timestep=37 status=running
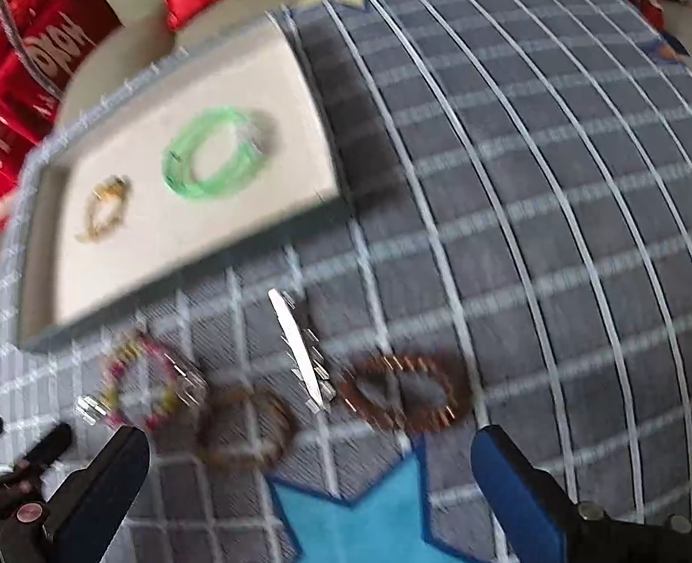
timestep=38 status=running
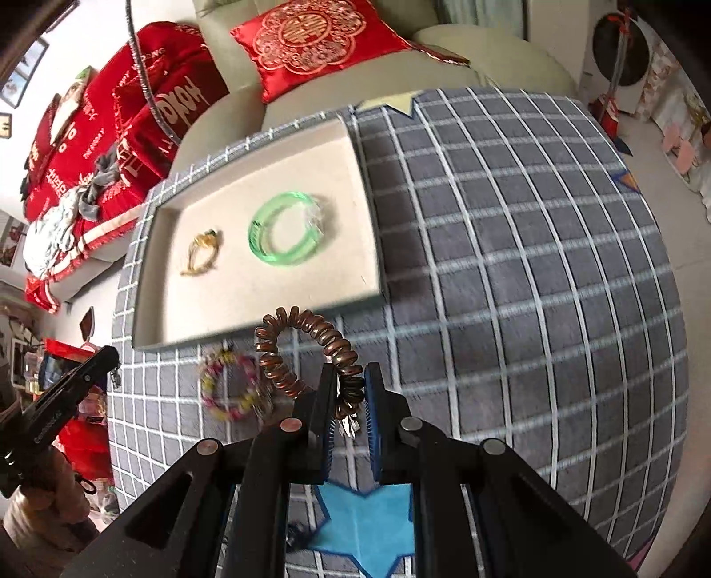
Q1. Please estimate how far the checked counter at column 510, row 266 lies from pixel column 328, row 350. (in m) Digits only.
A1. 0.156

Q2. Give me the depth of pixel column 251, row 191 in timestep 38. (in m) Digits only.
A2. 0.286

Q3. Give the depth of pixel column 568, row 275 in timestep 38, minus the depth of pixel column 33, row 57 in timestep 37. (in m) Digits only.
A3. -0.417

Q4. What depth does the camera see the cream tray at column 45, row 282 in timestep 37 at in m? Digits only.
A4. 0.277

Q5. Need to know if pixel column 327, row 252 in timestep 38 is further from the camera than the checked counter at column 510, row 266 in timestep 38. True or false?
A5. True

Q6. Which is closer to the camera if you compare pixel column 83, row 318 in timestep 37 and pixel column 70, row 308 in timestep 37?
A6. pixel column 83, row 318 in timestep 37

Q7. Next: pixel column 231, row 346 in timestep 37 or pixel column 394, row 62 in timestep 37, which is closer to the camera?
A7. pixel column 231, row 346 in timestep 37

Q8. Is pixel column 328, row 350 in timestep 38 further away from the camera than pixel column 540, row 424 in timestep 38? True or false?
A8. False

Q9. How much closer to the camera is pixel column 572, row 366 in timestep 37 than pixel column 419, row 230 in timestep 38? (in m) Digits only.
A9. 0.056

